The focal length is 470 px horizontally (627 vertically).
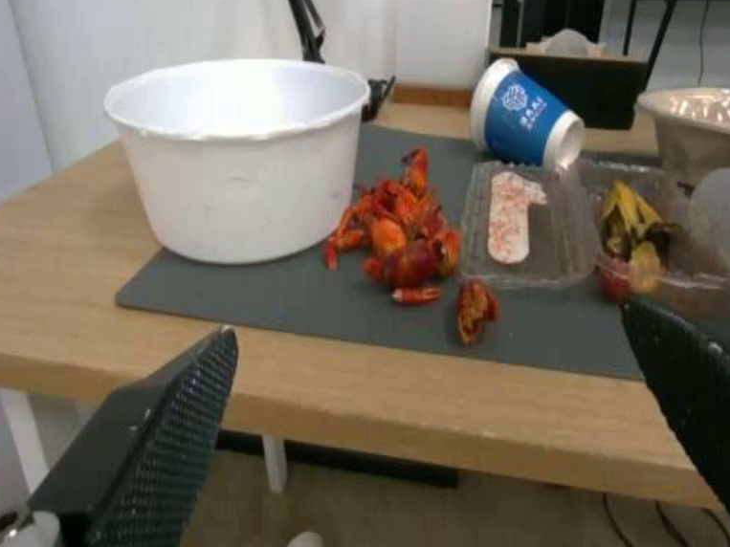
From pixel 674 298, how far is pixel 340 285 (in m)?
0.230

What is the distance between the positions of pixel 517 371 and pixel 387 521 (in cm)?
83.2

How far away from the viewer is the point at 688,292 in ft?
0.978

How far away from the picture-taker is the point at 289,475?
1.108 metres

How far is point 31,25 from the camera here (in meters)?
0.901

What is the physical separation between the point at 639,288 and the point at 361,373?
19.9cm

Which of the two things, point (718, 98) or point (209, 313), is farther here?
point (718, 98)

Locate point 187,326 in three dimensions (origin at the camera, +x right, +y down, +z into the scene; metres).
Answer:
(-0.113, 0.026, 0.304)

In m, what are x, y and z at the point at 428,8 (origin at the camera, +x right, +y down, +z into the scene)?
(0.098, -0.303, 0.714)

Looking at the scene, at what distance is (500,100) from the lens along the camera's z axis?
19.98 inches

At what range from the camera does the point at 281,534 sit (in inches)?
39.21

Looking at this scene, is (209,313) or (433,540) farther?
(433,540)

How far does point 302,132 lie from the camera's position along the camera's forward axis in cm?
32.2

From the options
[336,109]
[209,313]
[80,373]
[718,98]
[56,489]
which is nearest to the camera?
[56,489]

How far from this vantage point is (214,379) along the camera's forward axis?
105mm

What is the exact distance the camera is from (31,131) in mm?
942

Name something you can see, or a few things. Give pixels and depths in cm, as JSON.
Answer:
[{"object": "tipped blue cup", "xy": [526, 117], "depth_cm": 49.1}, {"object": "white bowl", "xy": [237, 154], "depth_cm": 31.3}]

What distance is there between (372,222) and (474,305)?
4.53 inches
